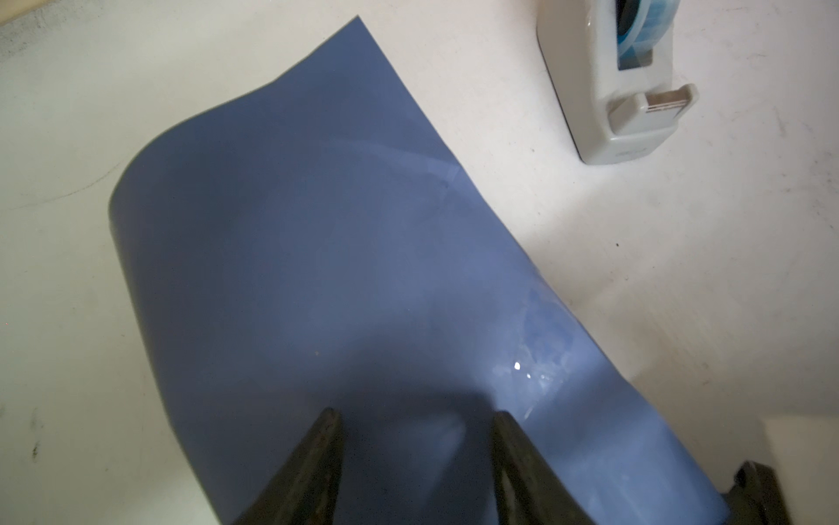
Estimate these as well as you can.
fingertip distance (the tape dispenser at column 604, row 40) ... 8.4in.
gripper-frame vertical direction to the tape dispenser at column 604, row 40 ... Up.
